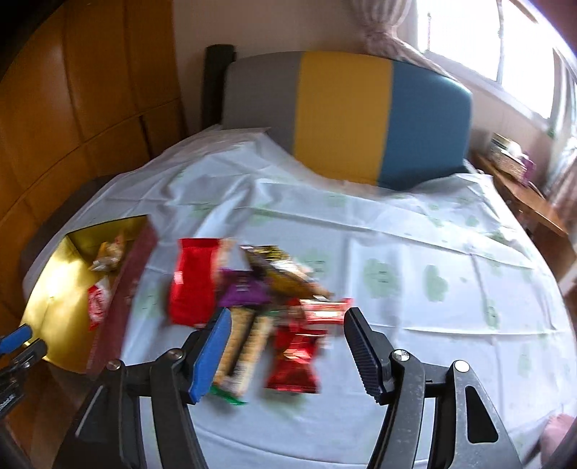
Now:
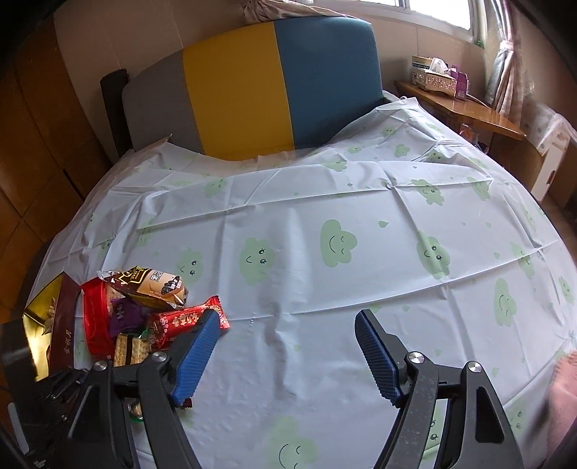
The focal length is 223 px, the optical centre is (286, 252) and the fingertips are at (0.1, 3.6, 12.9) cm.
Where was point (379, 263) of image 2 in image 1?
[459, 308]
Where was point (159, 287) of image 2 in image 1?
[301, 275]
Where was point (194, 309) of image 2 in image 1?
[335, 304]
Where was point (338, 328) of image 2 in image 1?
[433, 347]
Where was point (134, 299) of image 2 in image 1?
[266, 277]
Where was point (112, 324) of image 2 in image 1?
[228, 293]
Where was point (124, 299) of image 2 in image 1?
[248, 272]
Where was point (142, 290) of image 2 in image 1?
[287, 272]
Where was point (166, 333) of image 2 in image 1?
[307, 320]
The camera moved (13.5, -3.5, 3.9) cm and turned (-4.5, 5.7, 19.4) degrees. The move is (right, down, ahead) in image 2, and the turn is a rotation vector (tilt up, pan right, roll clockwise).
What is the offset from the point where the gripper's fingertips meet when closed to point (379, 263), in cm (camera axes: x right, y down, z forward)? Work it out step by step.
Same point in image 1: (459, 308)
Lens distortion: too large to triangulate
Depth ≈ 23.2 cm
Right of the camera ≈ 10.4 cm
Down from the camera ≈ 1.3 cm
Offset = (right, down, depth) - fingertips = (10.4, 1.3, 23.2) - (0.1, 3.6, 12.9) = (10.3, -2.3, 10.3) cm
Is that point where the fingertips would close? no
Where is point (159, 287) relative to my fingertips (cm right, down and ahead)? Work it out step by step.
Same point in image 1: (301, 275)
Lens distortion: too large to triangulate
Depth ≈ 20.9 cm
Right of the camera ≈ -13.6 cm
Down from the camera ≈ 3.8 cm
Offset = (right, down, depth) - fingertips = (-13.6, 3.8, 20.9) - (0.1, 3.6, 12.9) = (-13.7, 0.2, 8.0) cm
Is that point where the fingertips would close? no
